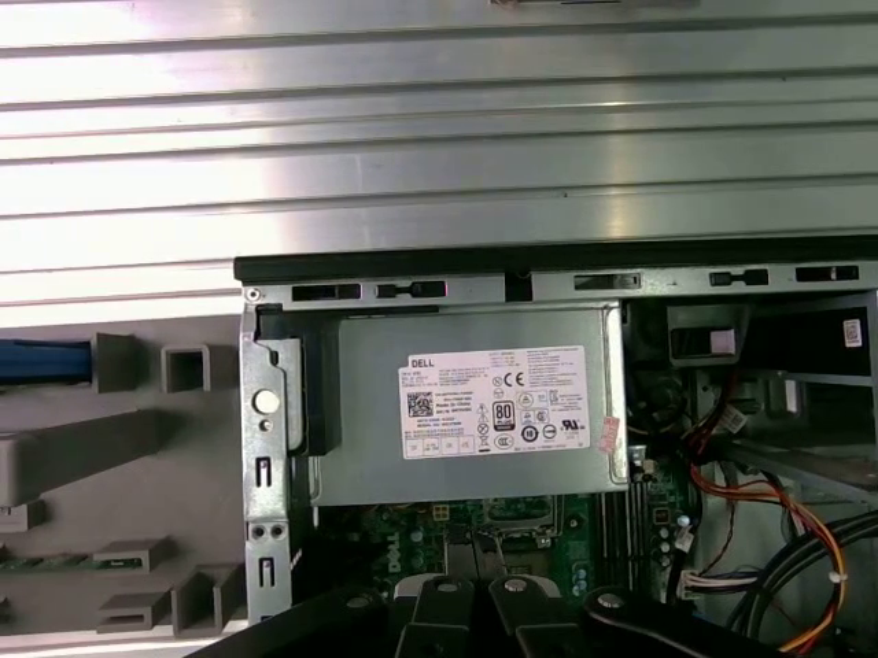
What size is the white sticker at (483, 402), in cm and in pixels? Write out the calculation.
Real size ≈ 7.6 cm
Edges: (401, 407), (586, 397)
Size in the image = √((586 - 401)² + (407 - 397)²) = 185 px
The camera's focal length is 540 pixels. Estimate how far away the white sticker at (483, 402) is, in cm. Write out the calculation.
Depth = focal length · real size / size in the image = 540 · 7.6 / 185 = 22.2 cm
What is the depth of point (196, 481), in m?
0.37
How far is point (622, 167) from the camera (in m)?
0.39
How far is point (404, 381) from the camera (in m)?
0.22
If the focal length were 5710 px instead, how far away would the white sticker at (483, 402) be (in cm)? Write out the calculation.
Depth = focal length · real size / size in the image = 5710 · 7.6 / 185 = 234.6 cm
